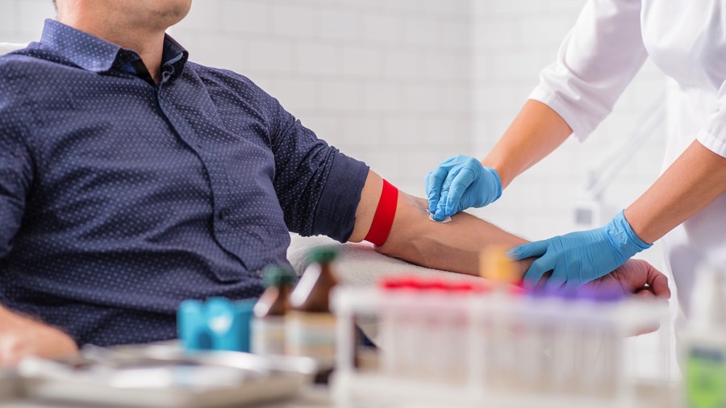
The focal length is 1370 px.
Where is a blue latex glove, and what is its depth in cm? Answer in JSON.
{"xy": [579, 255], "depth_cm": 188.8}
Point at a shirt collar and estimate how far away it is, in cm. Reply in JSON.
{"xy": [103, 49], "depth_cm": 172.6}
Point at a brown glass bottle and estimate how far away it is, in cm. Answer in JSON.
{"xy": [312, 311], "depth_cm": 129.4}
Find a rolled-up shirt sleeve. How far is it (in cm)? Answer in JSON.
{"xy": [314, 181], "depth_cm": 189.8}
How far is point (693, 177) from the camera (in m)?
1.801
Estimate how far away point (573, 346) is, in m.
1.187
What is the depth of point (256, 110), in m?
1.867
